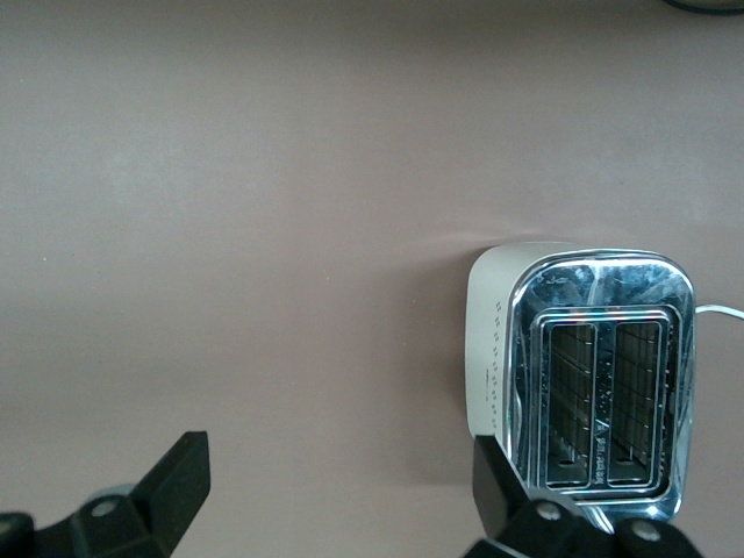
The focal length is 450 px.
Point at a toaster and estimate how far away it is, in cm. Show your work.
Location: (579, 334)
Edges: (574, 501), (583, 248)
Apparent size = sqrt((583 - 574)^2 + (501 - 248)^2) = 253 px
Real size: about 21.0 cm
Depth = focal length * real size / apparent size = 450 * 21.0 / 253 = 37.4 cm
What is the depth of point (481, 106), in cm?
50.4
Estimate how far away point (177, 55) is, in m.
0.490
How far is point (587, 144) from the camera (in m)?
0.512
